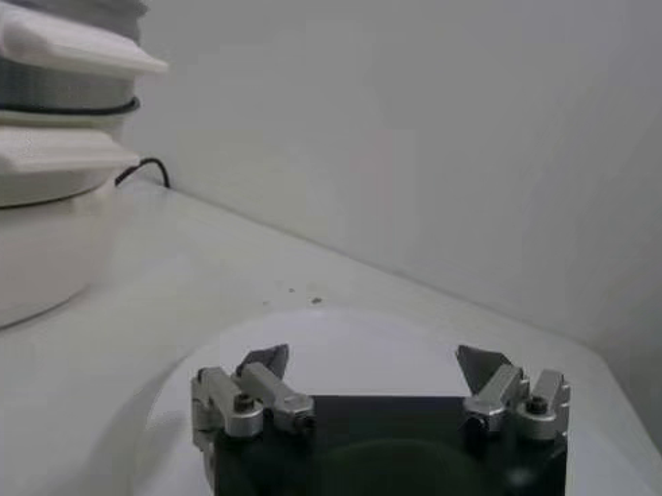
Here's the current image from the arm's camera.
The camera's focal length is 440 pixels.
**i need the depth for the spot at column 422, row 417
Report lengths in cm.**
It's about 15.0 cm away.

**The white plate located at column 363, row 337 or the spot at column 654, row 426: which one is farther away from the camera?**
The spot at column 654, row 426 is more distant.

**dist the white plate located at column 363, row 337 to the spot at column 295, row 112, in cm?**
Around 31.5 cm, point to point.

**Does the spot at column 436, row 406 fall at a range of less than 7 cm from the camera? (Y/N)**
N

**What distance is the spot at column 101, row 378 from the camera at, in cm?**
Its depth is about 28.9 cm.

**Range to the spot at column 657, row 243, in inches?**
That's 18.4 in.

